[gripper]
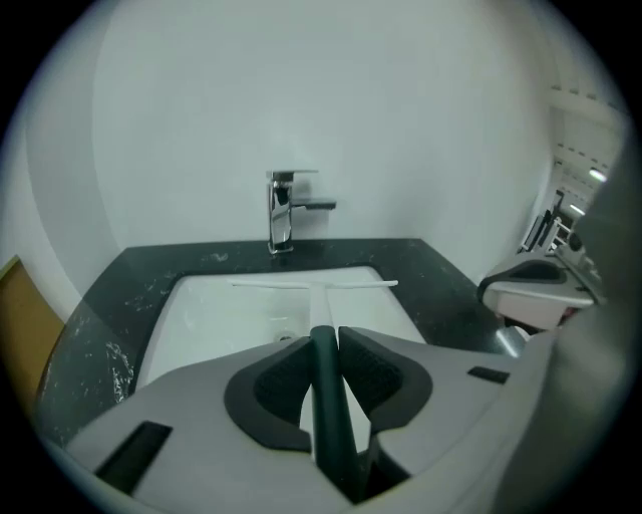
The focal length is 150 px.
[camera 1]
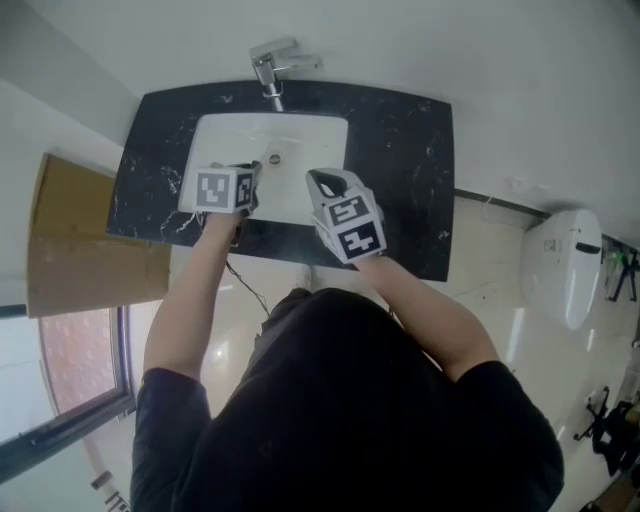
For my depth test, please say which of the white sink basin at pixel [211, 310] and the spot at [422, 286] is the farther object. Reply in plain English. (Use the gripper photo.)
The spot at [422, 286] is further away.
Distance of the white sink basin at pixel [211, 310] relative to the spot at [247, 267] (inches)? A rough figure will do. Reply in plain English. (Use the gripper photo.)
That's roughly 4 inches.
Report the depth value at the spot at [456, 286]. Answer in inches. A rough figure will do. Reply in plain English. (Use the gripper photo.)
Looks like 13 inches.
